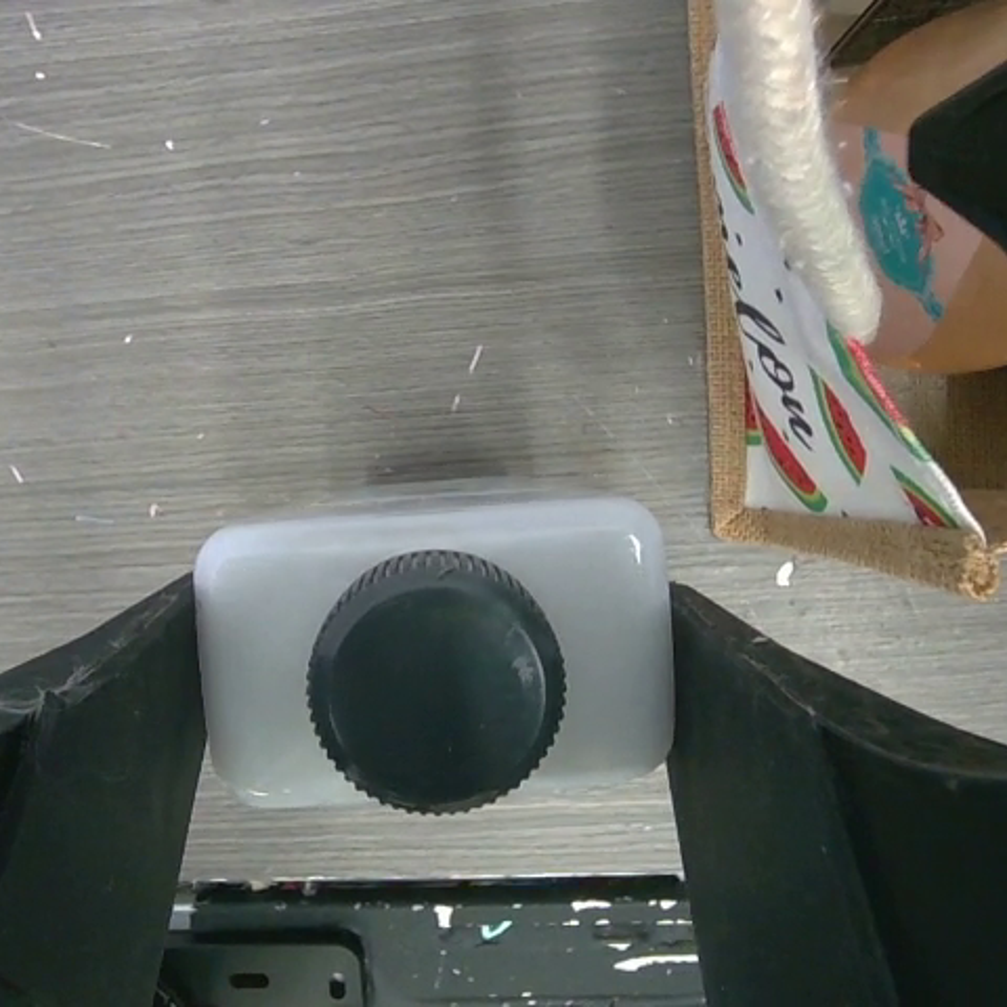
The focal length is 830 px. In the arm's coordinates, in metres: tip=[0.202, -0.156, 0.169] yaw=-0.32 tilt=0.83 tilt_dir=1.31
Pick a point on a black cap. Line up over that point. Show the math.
Black cap: pixel (437, 676)
Where the gripper would land: (433, 600)
Gap right in the picture: about 0.003 m
Gap up in the picture: about -0.003 m
Picture right, in the arm's axes = (cos(yaw), sin(yaw)) = (cos(-0.32), sin(-0.32)) = (0.949, -0.315)
Picture up, in the arm's axes = (-sin(yaw), cos(yaw)) = (0.315, 0.949)
Move = gap right * picture right + gap up * picture up = 0.003 * (0.949, -0.315) + (-0.003) * (0.315, 0.949) = (0.002, -0.004) m
New position = tip + move = (0.202, -0.156) + (0.002, -0.004) = (0.204, -0.160) m
Distance to move = sqrt(0.002^2 + (-0.004)^2) = 0.004 m
Lined up before moving (within 0.02 m)? 0.004 < 0.02, so yes
